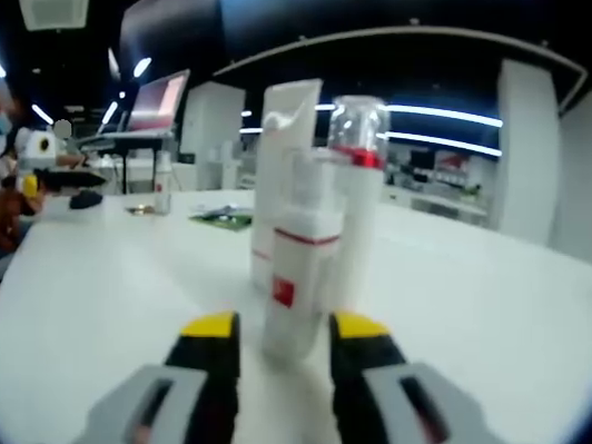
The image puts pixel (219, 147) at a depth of 446.6 cm.
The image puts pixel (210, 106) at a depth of 418.4 cm.
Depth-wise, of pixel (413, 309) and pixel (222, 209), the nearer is pixel (413, 309).
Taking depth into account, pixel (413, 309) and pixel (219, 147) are 487.0 cm apart.
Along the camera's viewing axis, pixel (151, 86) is 70.5 cm out.
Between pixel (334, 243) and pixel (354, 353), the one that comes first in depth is pixel (354, 353).
